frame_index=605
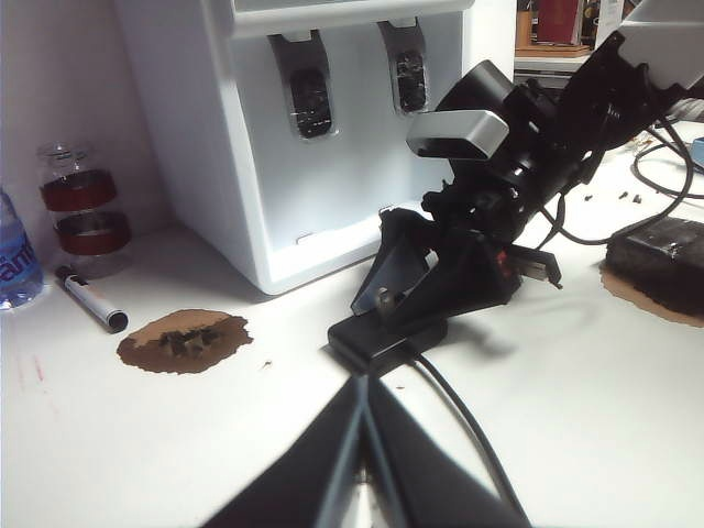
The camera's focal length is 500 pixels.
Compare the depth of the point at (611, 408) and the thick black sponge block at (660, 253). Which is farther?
The thick black sponge block at (660, 253) is deeper.
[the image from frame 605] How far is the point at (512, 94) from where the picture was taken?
It's 33.9 cm away.
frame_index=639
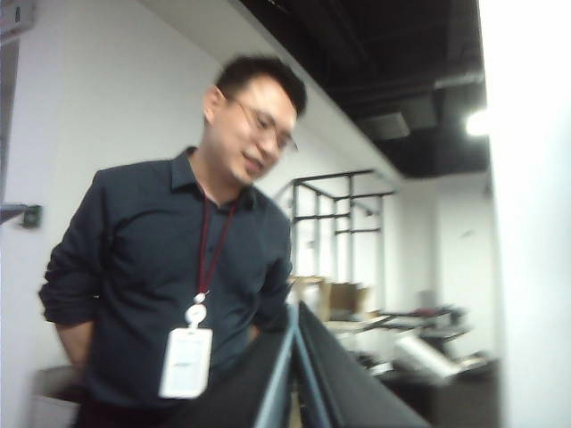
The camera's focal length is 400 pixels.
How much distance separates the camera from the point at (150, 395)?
Estimated at 72.3 cm.
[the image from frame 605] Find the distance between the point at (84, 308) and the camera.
The depth is 46.8 cm.
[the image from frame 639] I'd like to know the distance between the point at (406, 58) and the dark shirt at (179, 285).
I get 328.9 cm.
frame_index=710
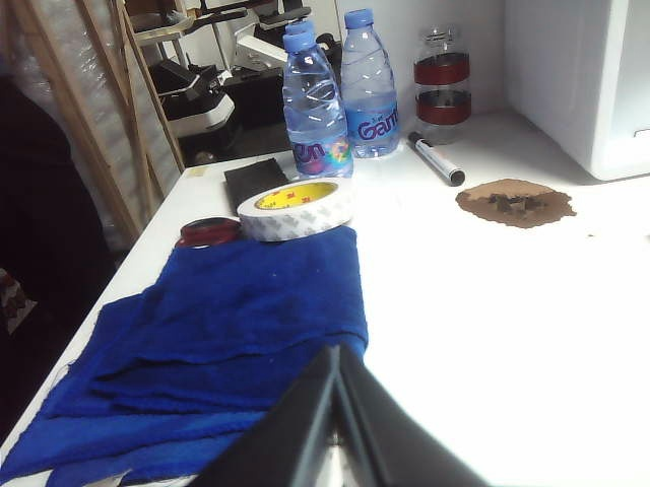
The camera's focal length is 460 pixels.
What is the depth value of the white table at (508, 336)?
It's roughly 30.7 cm from the lens.
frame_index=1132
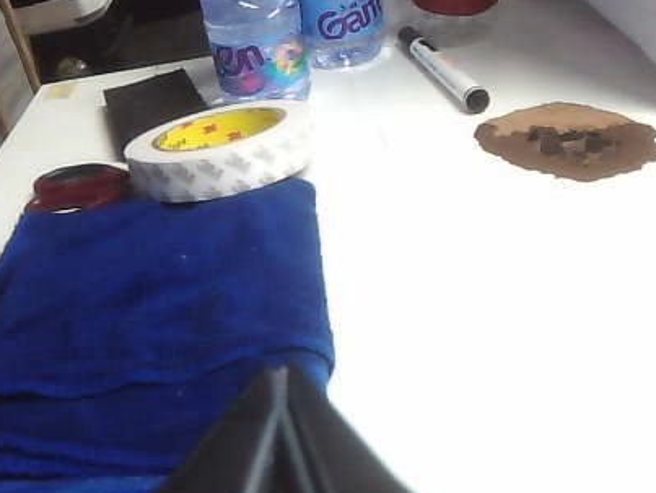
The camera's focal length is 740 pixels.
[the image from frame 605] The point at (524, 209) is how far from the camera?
The camera is 32.9 cm from the point at (524, 209).
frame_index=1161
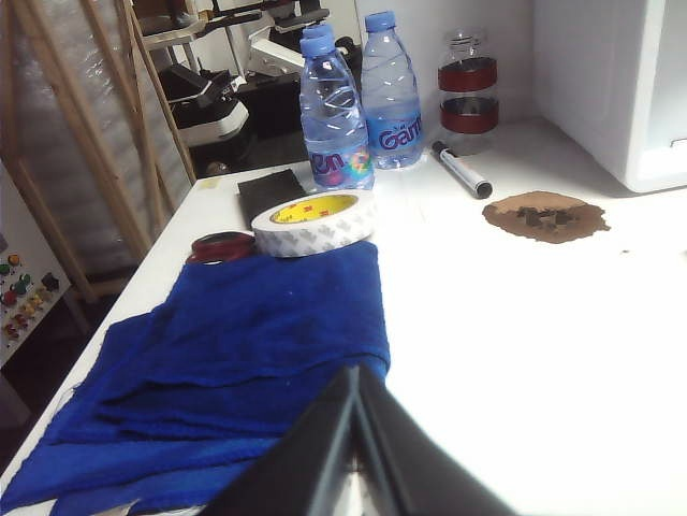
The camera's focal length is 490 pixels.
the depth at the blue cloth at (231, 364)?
About 33.6 cm.
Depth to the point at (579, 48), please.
48.8 cm, roughly.
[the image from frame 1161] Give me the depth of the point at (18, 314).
About 121.3 cm from the camera.
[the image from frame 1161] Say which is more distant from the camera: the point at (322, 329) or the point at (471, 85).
My answer is the point at (471, 85).
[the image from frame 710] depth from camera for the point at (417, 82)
Around 59.5 cm.
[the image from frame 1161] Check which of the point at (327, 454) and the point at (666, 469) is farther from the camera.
The point at (666, 469) is further away.
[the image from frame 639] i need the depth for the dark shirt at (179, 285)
It's roughly 72.4 cm from the lens.
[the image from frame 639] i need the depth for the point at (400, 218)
I'd say 502.2 cm.
